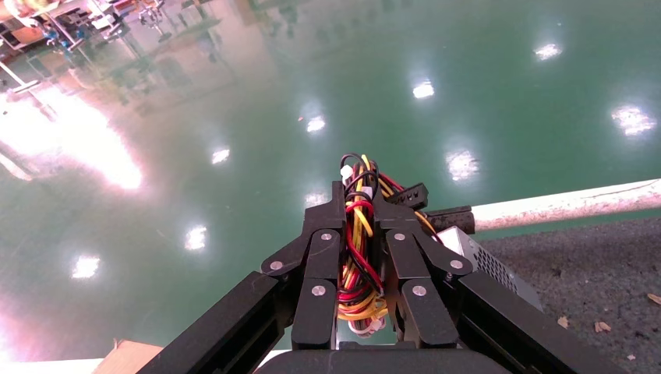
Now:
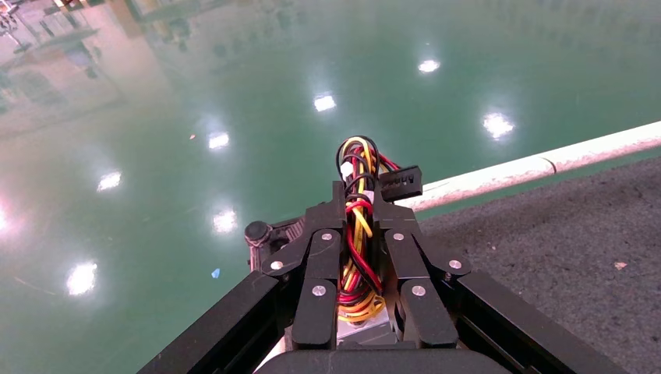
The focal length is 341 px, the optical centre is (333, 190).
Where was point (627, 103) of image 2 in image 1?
out of view
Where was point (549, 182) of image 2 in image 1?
out of view
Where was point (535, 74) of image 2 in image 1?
out of view
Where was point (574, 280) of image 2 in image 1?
out of view
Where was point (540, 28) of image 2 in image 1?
out of view
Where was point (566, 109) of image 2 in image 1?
out of view
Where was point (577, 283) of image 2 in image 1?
out of view
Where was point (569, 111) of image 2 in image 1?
out of view
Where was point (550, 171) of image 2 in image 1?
out of view
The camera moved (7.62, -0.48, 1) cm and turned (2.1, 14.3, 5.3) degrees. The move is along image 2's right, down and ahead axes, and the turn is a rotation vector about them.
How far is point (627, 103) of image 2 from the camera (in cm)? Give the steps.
Match in image 1: out of view, so can't triangulate
Depth ~ 48.1 cm
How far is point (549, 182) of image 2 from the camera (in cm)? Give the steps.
Match in image 1: out of view, so can't triangulate
Depth ~ 41.3 cm
